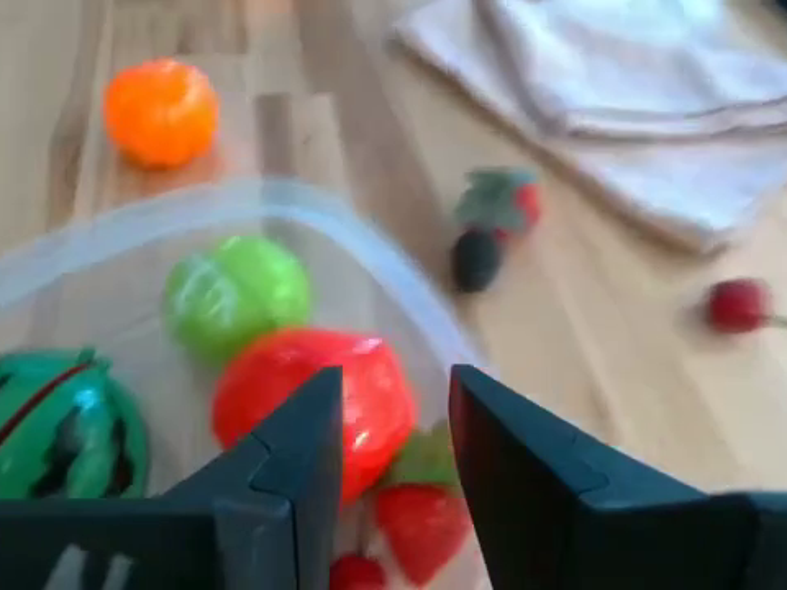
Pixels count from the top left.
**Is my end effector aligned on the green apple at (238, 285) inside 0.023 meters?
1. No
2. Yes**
1. No

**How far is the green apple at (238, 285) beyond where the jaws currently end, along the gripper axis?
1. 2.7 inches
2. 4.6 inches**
1. 2.7 inches

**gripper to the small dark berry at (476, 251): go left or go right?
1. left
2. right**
2. right

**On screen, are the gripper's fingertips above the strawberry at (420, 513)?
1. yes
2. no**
1. yes

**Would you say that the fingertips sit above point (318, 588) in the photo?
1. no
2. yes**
2. yes

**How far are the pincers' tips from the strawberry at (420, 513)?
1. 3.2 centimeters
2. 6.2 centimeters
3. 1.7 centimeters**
2. 6.2 centimeters

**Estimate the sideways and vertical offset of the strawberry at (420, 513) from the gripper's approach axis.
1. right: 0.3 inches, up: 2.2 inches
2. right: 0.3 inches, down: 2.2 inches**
2. right: 0.3 inches, down: 2.2 inches

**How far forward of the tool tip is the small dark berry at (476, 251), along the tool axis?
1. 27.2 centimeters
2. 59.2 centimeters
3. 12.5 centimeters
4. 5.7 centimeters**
3. 12.5 centimeters

